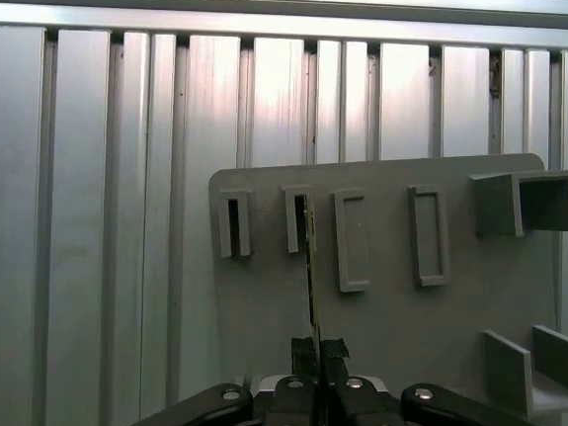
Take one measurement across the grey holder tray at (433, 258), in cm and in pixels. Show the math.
Actual span ≈ 20.7 cm
Edge pixels: (217, 302), (554, 283)
Apparent span = √((554 − 217)² + (302 − 283)²) = 338 px
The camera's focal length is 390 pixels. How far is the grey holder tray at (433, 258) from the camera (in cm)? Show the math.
Depth = focal length × actual span ÷ apparent span = 390 × 20.7 ÷ 338 = 23.9 cm
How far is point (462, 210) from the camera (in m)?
0.238
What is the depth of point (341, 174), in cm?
23.6
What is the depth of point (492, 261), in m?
0.238
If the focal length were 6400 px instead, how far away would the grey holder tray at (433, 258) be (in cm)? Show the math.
Depth = focal length × actual span ÷ apparent span = 6400 × 20.7 ÷ 338 = 392.0 cm
